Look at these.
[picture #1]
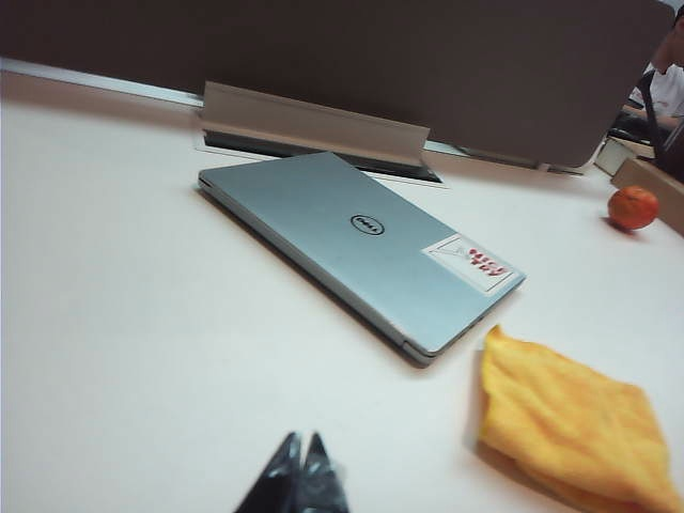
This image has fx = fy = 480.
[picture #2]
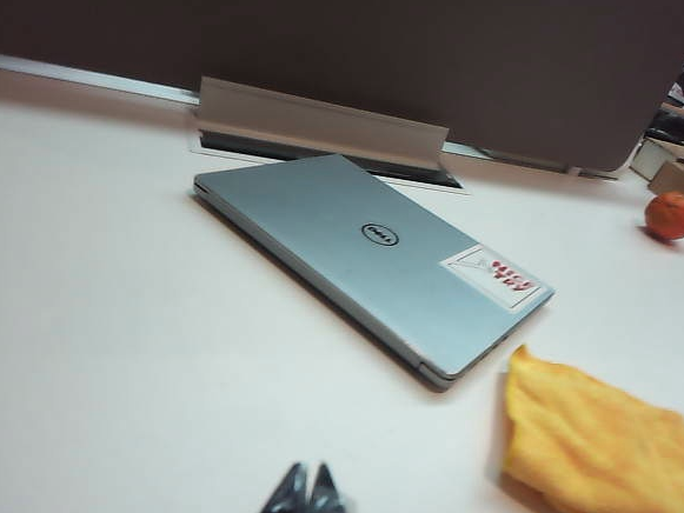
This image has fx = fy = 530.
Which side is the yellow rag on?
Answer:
right
